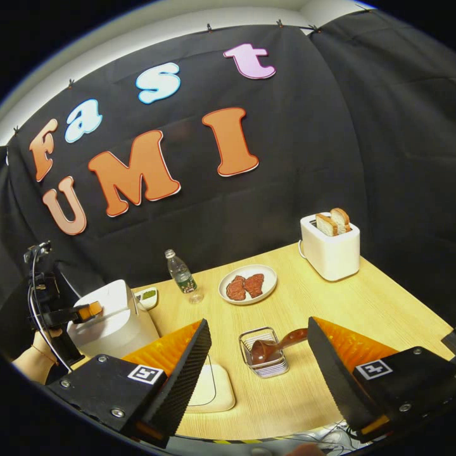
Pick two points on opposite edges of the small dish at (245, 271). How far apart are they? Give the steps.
True size ≈ 20.5 cm
Opposite edges: (219, 294), (276, 275)
Size in pixels = √((276 − 219)² + (294 − 275)²) = 60 px
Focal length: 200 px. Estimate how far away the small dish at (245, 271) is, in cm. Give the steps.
Depth = focal length × true size ÷ size in pixels = 200 × 20.5 ÷ 60 = 68.3 cm
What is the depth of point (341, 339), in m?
0.10
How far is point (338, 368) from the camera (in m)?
0.07
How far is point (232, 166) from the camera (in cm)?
74.3
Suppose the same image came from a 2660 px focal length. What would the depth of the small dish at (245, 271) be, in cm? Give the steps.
Depth = focal length × true size ÷ size in pixels = 2660 × 20.5 ÷ 60 = 908.8 cm
